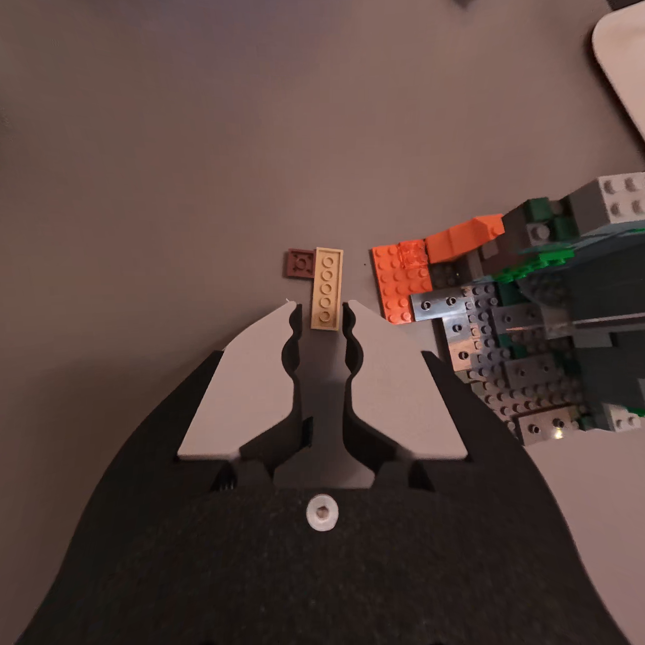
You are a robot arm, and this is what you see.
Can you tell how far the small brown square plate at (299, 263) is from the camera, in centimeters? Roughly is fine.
16 centimeters
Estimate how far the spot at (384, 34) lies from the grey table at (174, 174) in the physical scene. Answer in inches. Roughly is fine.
7 inches
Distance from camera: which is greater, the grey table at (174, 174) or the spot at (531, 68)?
the spot at (531, 68)
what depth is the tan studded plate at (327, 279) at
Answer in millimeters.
156 millimeters
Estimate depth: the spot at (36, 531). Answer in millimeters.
130 millimeters
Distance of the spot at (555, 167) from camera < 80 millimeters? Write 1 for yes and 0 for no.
0
